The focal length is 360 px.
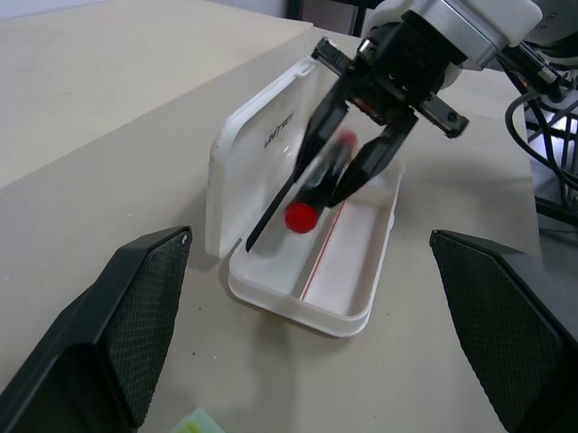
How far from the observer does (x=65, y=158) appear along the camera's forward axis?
0.297m

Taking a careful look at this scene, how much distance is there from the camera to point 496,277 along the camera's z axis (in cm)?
7.2

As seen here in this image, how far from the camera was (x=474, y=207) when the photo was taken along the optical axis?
0.303 m

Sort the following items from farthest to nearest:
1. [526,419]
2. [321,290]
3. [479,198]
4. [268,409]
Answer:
[479,198]
[321,290]
[268,409]
[526,419]

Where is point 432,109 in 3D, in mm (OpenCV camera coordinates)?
(80, -61, 198)

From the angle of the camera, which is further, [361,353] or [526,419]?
[361,353]

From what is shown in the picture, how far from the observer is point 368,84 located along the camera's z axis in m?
0.197

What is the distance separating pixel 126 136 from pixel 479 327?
338 millimetres

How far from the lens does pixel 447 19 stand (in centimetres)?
15.6

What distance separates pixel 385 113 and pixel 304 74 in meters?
0.055

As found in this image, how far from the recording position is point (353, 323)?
0.612ft

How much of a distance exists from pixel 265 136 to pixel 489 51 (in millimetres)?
118

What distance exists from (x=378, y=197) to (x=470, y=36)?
5.75 inches

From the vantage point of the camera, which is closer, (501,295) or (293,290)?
(501,295)

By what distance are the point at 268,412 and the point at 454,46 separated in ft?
0.623

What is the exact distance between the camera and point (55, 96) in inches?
14.97

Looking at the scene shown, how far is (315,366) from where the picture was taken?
0.179m

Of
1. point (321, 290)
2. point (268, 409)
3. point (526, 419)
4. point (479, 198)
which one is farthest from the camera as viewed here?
point (479, 198)

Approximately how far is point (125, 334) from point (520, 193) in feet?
1.205

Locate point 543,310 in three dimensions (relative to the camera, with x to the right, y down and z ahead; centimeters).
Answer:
(4.4, 1.6, 6.0)

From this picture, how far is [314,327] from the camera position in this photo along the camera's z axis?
194mm

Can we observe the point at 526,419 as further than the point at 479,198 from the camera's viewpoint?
No

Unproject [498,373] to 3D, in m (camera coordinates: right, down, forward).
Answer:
(0.042, 0.031, 0.070)
